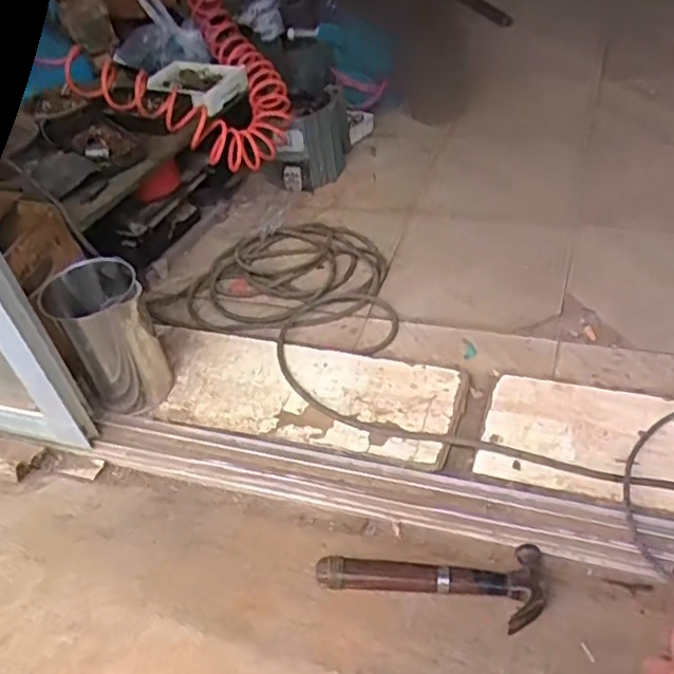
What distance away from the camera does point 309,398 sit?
1099mm

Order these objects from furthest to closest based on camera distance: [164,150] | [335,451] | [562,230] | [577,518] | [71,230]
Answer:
[562,230], [164,150], [71,230], [335,451], [577,518]

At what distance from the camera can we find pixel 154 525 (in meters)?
0.91

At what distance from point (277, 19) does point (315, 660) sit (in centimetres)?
216.2

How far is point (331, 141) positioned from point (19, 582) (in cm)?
125.9

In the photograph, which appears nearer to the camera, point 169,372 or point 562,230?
point 169,372

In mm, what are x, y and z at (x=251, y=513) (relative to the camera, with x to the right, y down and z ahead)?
(-115, 239, 942)

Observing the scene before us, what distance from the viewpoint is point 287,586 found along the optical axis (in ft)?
2.62

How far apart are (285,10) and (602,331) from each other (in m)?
1.68

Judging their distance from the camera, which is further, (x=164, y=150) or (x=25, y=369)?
(x=164, y=150)

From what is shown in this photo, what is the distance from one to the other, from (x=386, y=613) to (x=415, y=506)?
16.1cm

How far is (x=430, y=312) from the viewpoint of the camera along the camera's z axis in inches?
50.02

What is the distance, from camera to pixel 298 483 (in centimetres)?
95.1

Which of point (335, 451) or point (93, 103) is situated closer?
point (335, 451)

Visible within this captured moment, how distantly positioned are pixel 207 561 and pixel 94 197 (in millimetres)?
687

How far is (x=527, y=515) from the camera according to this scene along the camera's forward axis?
86.9 cm

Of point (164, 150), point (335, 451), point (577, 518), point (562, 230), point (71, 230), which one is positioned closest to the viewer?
point (577, 518)

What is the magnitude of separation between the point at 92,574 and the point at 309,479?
29.4cm

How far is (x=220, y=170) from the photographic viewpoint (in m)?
1.58

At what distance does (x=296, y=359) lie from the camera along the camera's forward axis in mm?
1167

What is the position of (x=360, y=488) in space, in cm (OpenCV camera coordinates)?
(3.2, 20.1, 92.5)

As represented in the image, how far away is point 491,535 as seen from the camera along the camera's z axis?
856 mm

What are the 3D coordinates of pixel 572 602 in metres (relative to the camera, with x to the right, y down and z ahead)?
(0.261, 0.296, 0.776)
